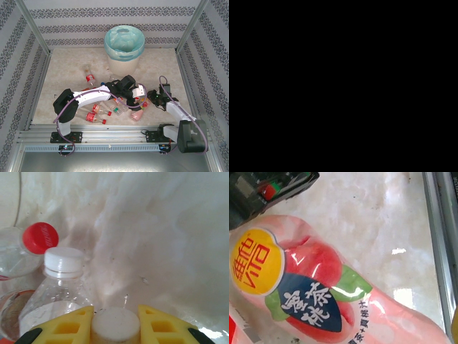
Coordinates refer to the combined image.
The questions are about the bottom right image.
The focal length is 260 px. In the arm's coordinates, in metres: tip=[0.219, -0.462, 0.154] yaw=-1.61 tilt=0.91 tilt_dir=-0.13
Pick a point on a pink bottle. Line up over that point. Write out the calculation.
Pink bottle: pixel (325, 304)
Going straight down, the gripper lands at: (323, 328)
Offset right in the image ~ 0.000 m
Offset up in the image ~ 0.013 m
Image right, in the arm's axes = (cos(yaw), sin(yaw)) = (cos(-1.61), sin(-1.61)) = (-0.039, -0.999)
Image up, in the arm's axes = (-sin(yaw), cos(yaw)) = (0.999, -0.039)
Move = offset right * image right + offset up * image up = 0.000 * (-0.039, -0.999) + 0.013 * (0.999, -0.039) = (0.013, -0.001) m
Goal = tip + move = (0.219, -0.462) + (0.013, -0.001) = (0.232, -0.463) m
Length of the move = sqrt(0.013**2 + (-0.001)**2) = 0.013 m
Lined up before the move (within 0.02 m)? 0.013 < 0.02, so yes
